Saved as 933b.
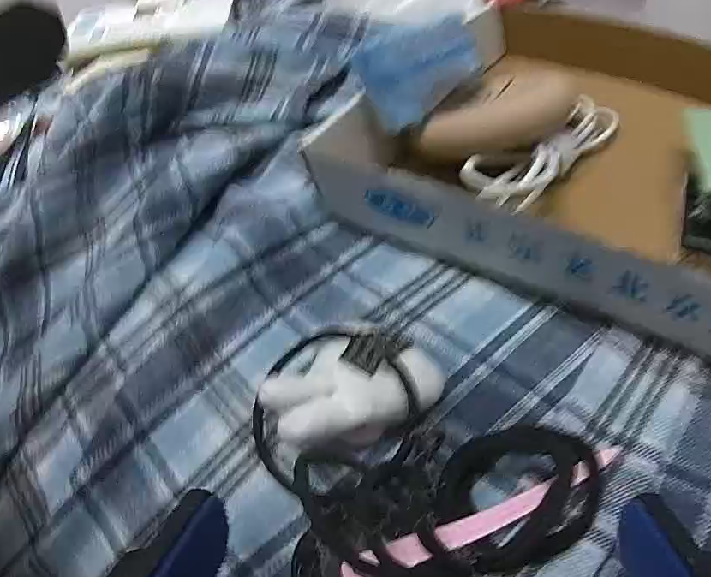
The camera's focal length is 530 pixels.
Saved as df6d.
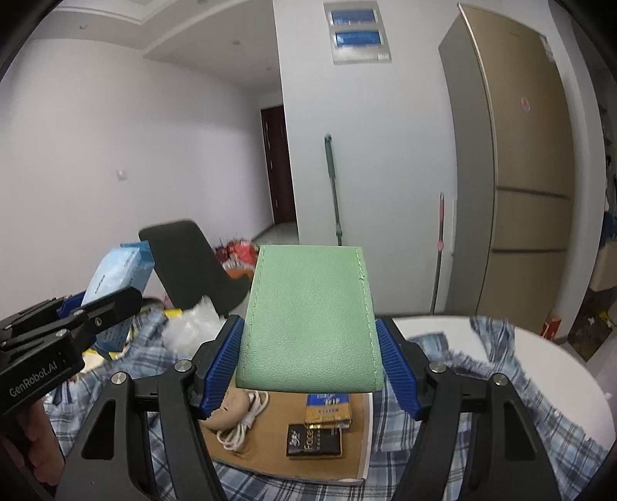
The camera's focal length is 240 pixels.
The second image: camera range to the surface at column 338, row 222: 132.0 cm
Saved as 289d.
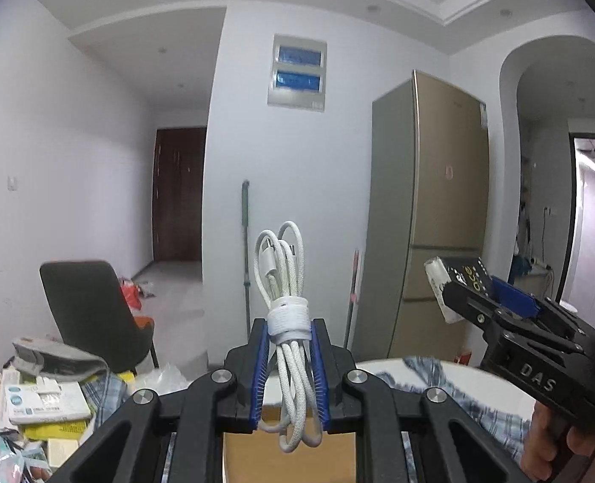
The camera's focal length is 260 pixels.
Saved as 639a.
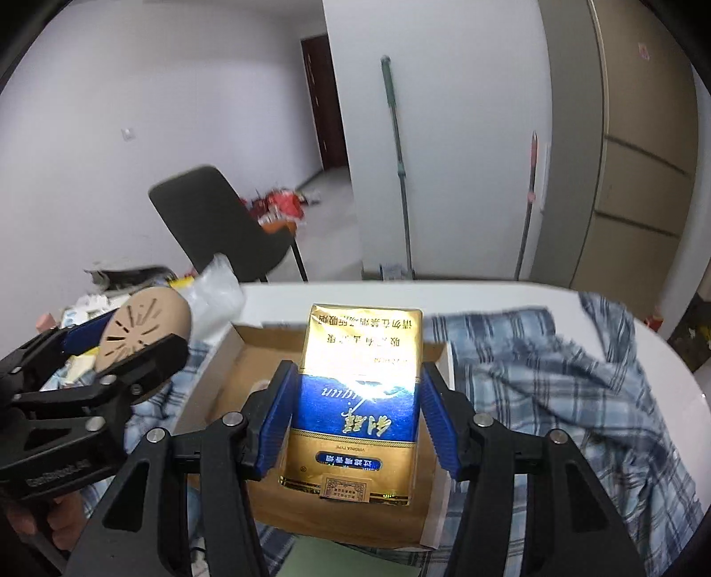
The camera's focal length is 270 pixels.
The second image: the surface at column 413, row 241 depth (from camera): 127.3 cm
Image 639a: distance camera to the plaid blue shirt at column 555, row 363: 22.1 cm
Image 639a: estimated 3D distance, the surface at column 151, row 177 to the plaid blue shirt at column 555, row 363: 204.5 cm
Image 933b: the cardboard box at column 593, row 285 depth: 16.2 cm
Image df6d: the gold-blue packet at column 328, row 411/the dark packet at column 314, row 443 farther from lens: the gold-blue packet
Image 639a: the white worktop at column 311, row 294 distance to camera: 40.0 cm
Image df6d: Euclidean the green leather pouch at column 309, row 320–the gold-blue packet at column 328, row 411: 20.2 cm
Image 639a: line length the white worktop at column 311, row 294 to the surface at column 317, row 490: 32.2 cm
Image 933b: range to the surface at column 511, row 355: 17.1 cm
